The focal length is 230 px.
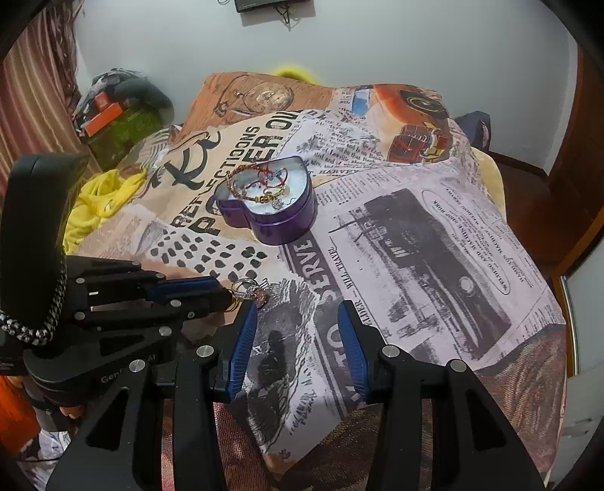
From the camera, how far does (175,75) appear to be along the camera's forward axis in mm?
1113

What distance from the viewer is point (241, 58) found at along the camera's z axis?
102.9 centimetres

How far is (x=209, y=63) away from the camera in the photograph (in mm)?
1058

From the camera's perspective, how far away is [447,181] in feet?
0.743

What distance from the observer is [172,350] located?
10.1cm

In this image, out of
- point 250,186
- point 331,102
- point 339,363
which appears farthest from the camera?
point 331,102

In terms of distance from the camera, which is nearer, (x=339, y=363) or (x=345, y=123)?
(x=339, y=363)

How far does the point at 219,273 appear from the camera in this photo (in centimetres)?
19.4

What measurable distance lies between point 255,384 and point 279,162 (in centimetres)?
21.5

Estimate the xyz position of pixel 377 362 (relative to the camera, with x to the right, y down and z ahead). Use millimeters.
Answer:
(29, 40, 72)

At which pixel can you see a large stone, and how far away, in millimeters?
[261,296], 172 millimeters

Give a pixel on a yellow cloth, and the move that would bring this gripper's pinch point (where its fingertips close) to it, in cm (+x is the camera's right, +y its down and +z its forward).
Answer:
(101, 196), offset (-55.0, -18.7, 35.2)

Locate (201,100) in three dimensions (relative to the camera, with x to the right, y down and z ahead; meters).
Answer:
(-0.280, -0.447, 0.552)

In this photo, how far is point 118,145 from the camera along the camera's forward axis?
1.128 metres

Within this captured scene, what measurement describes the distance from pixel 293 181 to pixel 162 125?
1.863 meters

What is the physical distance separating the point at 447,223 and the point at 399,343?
0.414 ft

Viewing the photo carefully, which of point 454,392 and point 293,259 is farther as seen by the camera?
point 293,259

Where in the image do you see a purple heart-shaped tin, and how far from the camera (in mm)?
(280,223), 191 mm

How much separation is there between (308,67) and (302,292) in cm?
139.9

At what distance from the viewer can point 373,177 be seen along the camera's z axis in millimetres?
243
